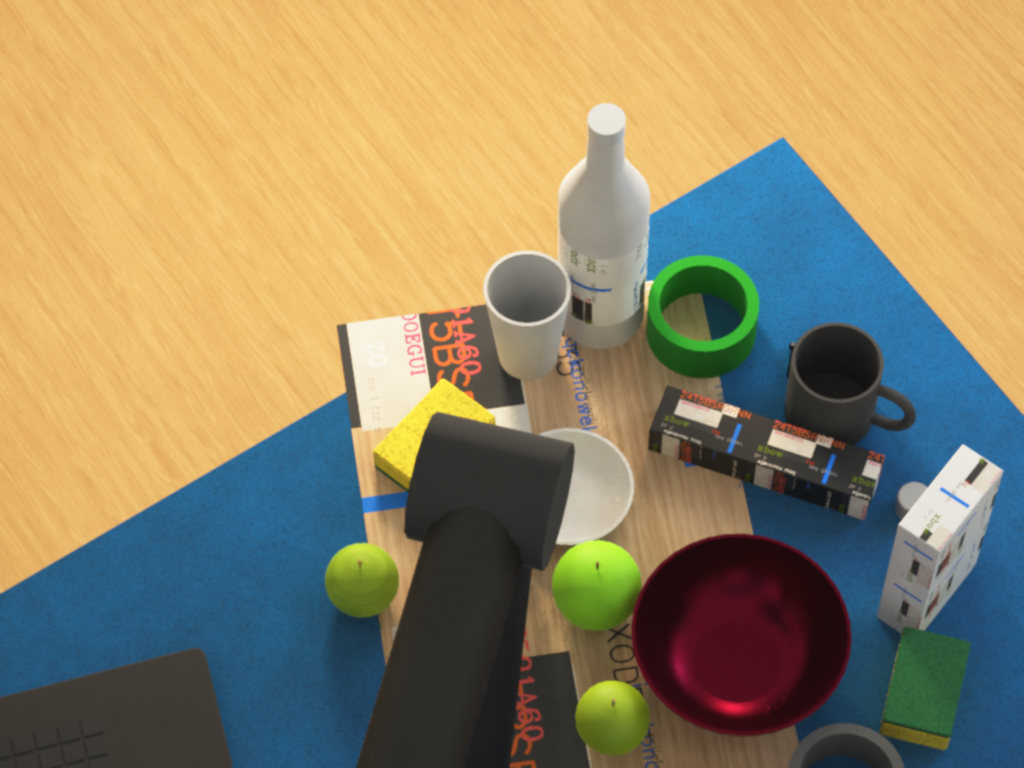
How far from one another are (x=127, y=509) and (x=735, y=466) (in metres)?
1.192

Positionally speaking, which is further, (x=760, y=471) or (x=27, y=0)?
(x=27, y=0)

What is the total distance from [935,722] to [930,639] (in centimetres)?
7.3

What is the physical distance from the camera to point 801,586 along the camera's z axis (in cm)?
239.9

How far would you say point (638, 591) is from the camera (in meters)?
2.388

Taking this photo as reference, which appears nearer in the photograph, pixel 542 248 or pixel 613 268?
pixel 613 268

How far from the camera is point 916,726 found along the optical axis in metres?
2.342

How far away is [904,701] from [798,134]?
4.849ft

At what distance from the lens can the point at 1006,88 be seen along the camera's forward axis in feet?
12.283

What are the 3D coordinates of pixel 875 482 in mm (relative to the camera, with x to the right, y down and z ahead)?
(305, 83, 2446)

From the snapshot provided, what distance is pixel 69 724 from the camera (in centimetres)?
237.2

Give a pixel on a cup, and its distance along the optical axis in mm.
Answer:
(527, 311), 2534 mm

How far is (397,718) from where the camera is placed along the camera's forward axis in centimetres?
185.7

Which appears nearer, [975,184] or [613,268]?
[613,268]

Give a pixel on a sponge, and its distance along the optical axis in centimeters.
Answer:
(925, 688), 235.8 centimeters

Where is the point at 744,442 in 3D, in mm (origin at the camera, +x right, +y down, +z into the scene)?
(196, 49, 2461)

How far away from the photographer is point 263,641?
7.938 ft

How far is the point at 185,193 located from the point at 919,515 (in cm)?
162.1

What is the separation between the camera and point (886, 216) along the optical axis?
143.80 inches
